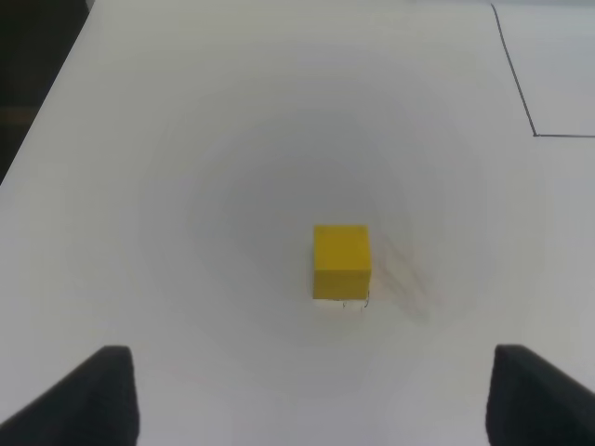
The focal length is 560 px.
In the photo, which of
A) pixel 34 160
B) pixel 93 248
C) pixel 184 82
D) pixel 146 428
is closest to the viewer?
pixel 146 428

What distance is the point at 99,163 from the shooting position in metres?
0.499

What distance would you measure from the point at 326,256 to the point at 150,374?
5.59 inches

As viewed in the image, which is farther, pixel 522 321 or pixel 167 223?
pixel 167 223

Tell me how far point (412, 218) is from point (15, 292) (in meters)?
0.306

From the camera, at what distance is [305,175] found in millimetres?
483

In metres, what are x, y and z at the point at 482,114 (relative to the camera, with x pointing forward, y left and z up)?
(0.520, -0.170, 0.096)

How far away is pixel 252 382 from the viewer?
375 millimetres

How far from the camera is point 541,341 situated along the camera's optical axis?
38.5 cm

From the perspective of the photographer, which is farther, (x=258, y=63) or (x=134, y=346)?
(x=258, y=63)

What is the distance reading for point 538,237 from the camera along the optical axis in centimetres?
43.6

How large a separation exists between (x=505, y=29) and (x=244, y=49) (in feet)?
0.892

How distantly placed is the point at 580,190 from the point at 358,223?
183 mm

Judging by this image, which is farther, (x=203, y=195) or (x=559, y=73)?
(x=559, y=73)

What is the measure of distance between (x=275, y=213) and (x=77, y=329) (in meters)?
0.170

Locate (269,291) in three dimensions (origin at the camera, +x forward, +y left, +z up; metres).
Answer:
(0.415, 0.020, -0.053)

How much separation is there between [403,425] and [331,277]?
10.2cm

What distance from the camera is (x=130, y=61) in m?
0.586

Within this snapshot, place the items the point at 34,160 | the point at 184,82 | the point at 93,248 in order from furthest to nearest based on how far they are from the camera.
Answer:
1. the point at 184,82
2. the point at 34,160
3. the point at 93,248

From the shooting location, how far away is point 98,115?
538mm

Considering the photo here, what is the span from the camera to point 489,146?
1.626 ft

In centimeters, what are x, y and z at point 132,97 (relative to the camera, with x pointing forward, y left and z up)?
(55.2, 15.9, 11.9)

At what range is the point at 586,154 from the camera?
1.591ft
